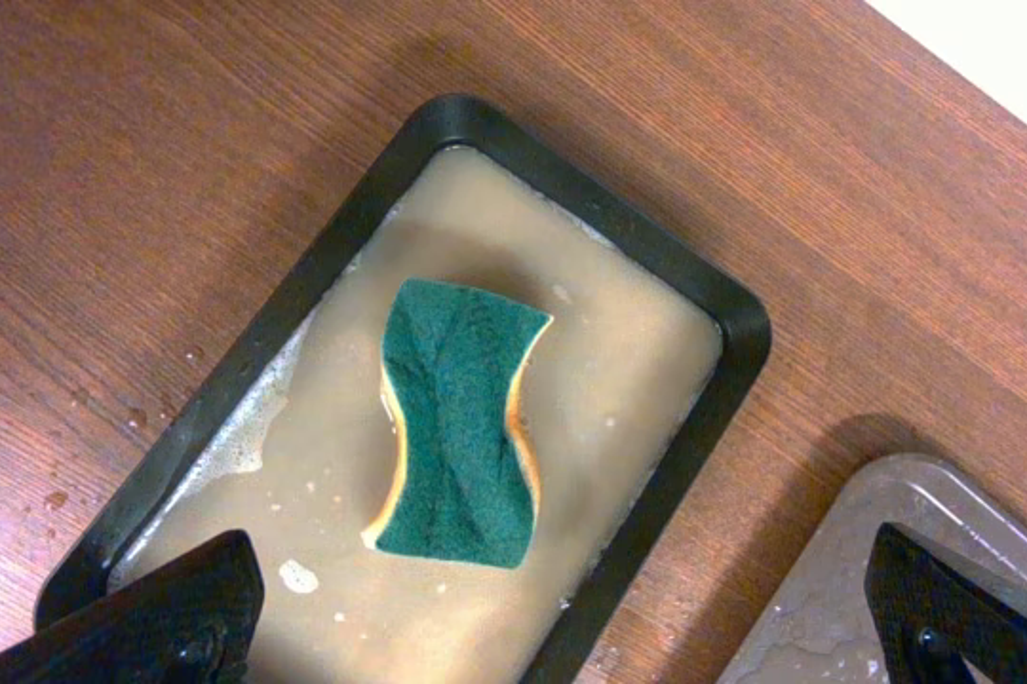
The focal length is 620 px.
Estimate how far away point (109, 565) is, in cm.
24.8
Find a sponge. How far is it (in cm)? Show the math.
Location: (463, 333)
Edge pixels: (446, 559), (475, 288)
Apparent size = sqrt((475 - 446)^2 + (559 - 288)^2) = 273 px
True size: about 11.3 cm
Distance from the camera = focal length * true size / apparent size = 620 * 11.3 / 273 = 25.7 cm
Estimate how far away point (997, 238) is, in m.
0.354
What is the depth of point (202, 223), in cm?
28.2
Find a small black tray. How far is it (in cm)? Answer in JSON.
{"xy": [455, 120], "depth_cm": 28.0}
